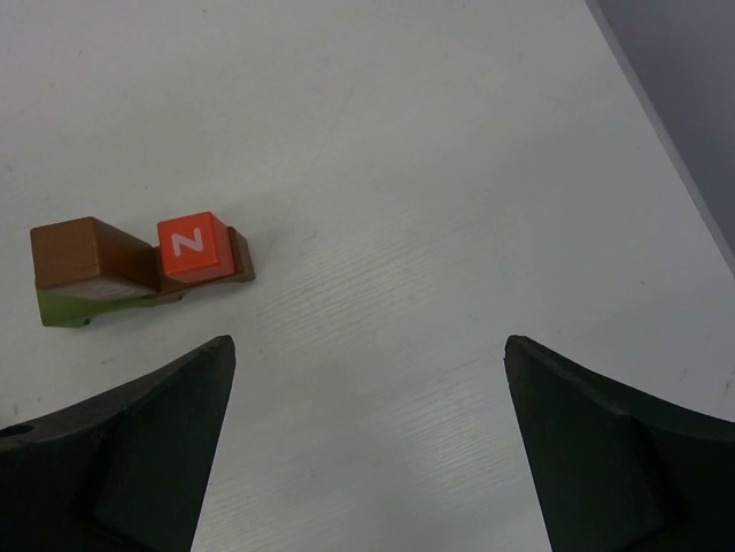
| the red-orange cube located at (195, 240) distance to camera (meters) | 0.230 |
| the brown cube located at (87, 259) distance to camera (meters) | 0.199 |
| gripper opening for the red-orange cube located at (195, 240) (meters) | 0.034 |
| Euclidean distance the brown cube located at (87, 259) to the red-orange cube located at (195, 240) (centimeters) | 4.9 |
